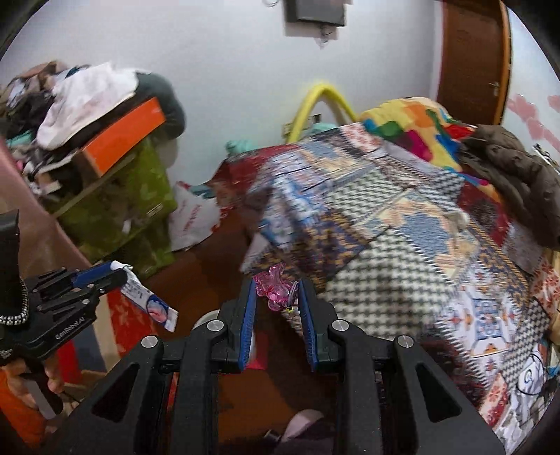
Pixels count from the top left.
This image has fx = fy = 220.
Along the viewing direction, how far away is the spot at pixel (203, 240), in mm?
1039
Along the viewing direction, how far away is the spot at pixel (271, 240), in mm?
460
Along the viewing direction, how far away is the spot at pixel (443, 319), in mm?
257
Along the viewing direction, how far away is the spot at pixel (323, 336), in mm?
72
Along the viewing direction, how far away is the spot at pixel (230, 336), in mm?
72
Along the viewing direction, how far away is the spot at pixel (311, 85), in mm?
1132
